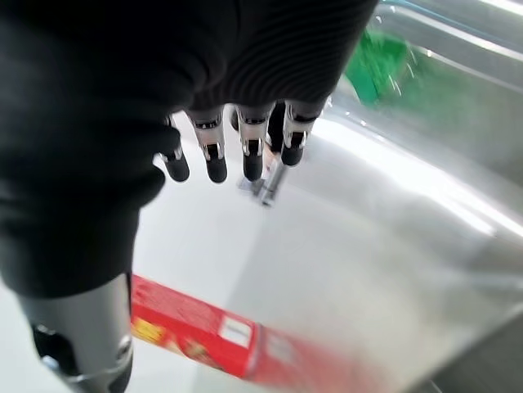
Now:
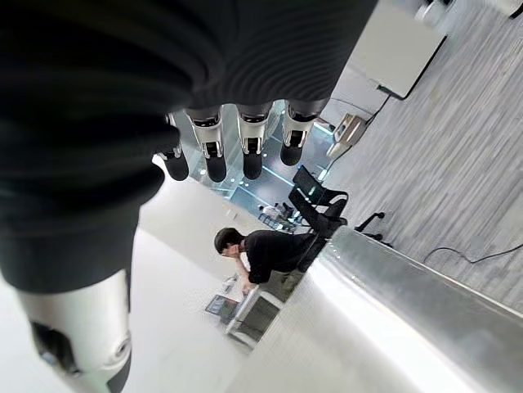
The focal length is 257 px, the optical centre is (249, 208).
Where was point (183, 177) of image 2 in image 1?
on the gripper
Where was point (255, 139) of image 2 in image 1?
on the gripper
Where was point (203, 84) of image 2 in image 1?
on the gripper
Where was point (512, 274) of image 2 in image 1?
out of view
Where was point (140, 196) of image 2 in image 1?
on the gripper
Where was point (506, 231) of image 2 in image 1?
out of view
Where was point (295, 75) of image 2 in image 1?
on the gripper
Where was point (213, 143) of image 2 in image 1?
on the gripper
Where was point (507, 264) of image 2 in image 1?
out of view
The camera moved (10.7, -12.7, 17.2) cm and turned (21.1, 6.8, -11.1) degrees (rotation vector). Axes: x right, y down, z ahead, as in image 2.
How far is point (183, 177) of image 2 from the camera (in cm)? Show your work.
Match in image 1: it moves with the camera, so can't triangulate
Estimated depth ~ 19.7 cm
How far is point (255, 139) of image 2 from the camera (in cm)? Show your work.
Match in image 1: it moves with the camera, so can't triangulate
Estimated depth ~ 15.6 cm
